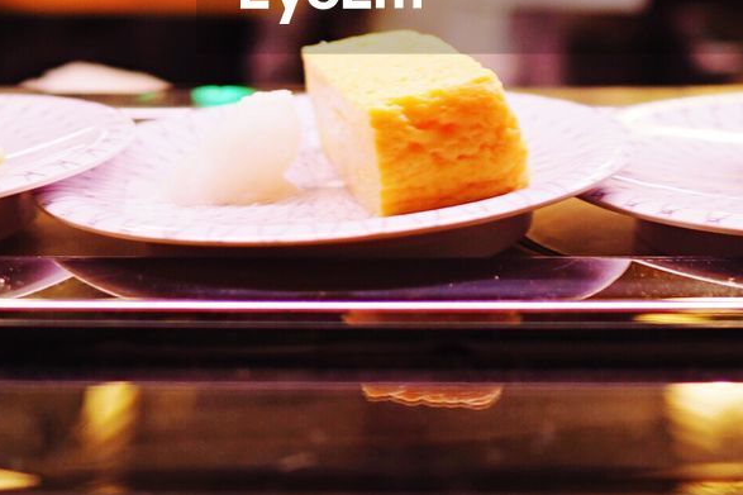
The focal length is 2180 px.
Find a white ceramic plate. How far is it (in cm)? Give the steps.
Pixel: (322, 190)
Endpoints: (44, 205), (623, 161)
Size in pixels = √((623 - 44)² + (205 - 161)²) = 581 px
True size ≈ 15.1 cm
Depth = focal length · true size / size in pixels = 2180 · 15.1 / 581 = 56.7 cm
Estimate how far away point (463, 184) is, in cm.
55.3
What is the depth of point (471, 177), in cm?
55.4
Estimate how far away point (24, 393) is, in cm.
48.4
